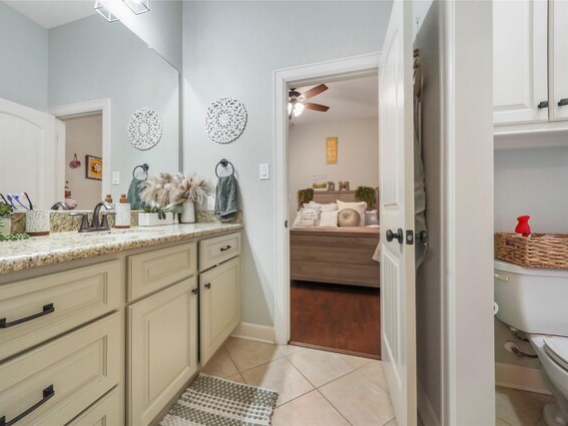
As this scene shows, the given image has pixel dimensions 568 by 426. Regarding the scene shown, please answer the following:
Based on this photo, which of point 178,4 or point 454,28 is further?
point 178,4

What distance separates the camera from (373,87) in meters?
3.56

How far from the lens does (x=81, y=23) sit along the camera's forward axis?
4.00ft

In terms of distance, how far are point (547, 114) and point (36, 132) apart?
2.29 m

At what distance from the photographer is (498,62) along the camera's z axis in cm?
118

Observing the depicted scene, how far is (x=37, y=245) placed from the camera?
2.39ft

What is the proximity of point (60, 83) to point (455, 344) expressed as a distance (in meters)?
2.00

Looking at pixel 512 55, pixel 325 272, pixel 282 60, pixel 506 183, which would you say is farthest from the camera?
pixel 325 272

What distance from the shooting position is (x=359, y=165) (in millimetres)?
4959

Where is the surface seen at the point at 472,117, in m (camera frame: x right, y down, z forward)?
(0.64, -0.33, 0.86)

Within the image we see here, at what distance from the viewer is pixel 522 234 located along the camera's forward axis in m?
1.27

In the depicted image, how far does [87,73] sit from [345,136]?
4.51 m

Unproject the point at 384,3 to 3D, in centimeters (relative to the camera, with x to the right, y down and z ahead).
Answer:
(64, -134, 159)

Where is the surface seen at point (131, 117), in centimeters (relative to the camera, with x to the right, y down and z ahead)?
(-102, -64, 156)

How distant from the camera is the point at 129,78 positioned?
1.54m

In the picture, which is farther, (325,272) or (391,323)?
(325,272)

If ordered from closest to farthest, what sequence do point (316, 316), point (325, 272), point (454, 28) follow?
point (454, 28), point (316, 316), point (325, 272)

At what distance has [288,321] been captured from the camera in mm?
1803

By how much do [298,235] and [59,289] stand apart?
2.48 meters

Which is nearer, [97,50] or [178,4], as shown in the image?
[97,50]

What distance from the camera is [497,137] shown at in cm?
122

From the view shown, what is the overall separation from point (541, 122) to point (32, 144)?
7.50ft

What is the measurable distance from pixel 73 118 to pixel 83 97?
134mm
